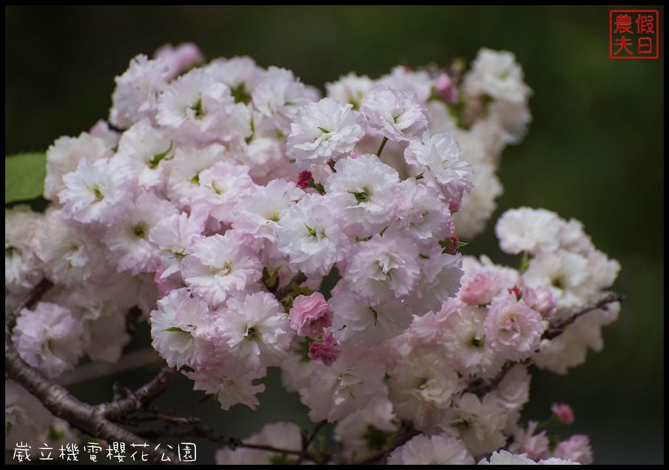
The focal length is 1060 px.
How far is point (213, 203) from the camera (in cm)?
54.4
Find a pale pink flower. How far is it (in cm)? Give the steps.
Pixel: (325, 132)
Edge pixels: (289, 151), (360, 113)
Size in pixels = sqrt((360 - 289)^2 + (151 - 113)^2) = 81 px
Actual size ≈ 3.9 cm
Distance from the camera = focal length * actual size / size in pixels = 1060 * 3.9 / 81 = 51.0 cm
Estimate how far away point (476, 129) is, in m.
0.79
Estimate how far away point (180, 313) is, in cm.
50.9
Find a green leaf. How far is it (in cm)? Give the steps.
Pixel: (24, 176)
Edge pixels: (12, 202), (34, 153)
Size in pixels = sqrt((34 - 12)^2 + (202 - 153)^2) = 54 px
Actual size ≈ 3.2 cm
Distance from the camera = focal length * actual size / size in pixels = 1060 * 3.2 / 54 = 62.8 cm
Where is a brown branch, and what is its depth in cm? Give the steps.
Pixel: (65, 397)
Edge pixels: (4, 333), (173, 463)
Size in pixels = sqrt((173 - 4)^2 + (463 - 333)^2) = 213 px
Actual size ≈ 11.3 cm
Distance from the camera = focal length * actual size / size in pixels = 1060 * 11.3 / 213 = 56.2 cm
